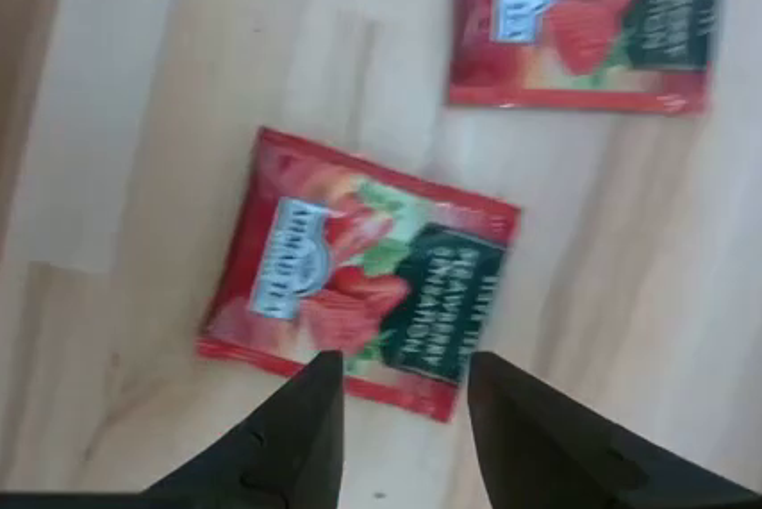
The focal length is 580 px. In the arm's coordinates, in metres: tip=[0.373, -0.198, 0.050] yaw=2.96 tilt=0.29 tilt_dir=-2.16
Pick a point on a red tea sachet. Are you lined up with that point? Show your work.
Red tea sachet: pixel (359, 300)
Going straight down, the gripper lands at: (367, 321)
Offset right in the picture ~ -0.003 m
Offset up in the picture ~ 0.006 m
Picture right, in the arm's axes = (cos(yaw), sin(yaw)) = (cos(2.96), sin(2.96)) = (-0.984, 0.181)
Picture up, in the arm's axes = (-sin(yaw), cos(yaw)) = (-0.181, -0.984)
Move = offset right * picture right + offset up * picture up = -0.003 * (-0.984, 0.181) + 0.006 * (-0.181, -0.984) = (0.002, -0.006) m
Target = tip + move = (0.373, -0.198) + (0.002, -0.006) = (0.375, -0.204) m
Length of the move = sqrt(0.002**2 + (-0.006)**2) = 0.006 m
Lined up (within 0.02 m)? 0.006 < 0.02, so yes
